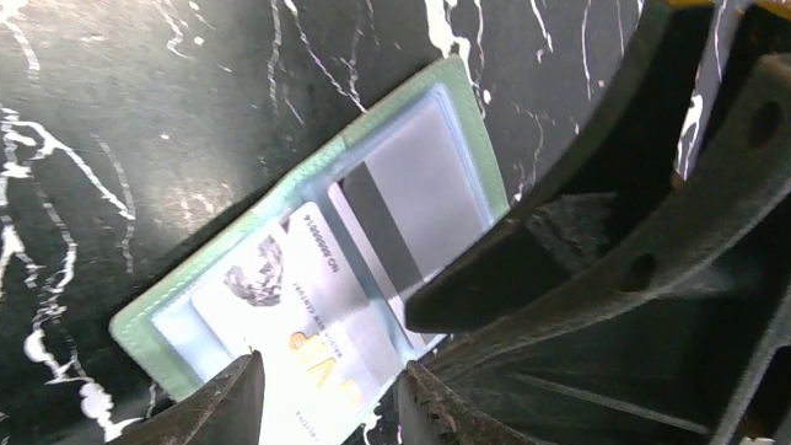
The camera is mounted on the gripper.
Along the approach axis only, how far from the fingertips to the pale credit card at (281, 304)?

About 0.035m.

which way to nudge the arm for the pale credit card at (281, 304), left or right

I'm going with left.

